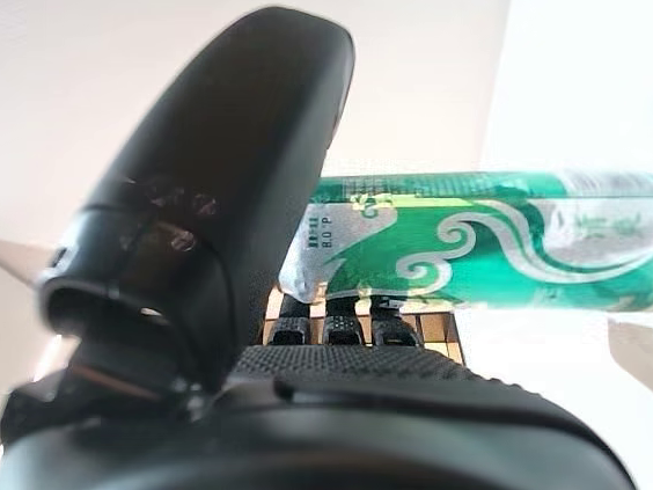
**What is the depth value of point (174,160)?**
0.054 metres

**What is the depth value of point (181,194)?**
0.052 metres

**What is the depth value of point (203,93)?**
0.062 metres

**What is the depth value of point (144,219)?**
0.050 metres

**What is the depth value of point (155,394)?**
0.051 metres

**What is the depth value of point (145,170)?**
0.052 metres

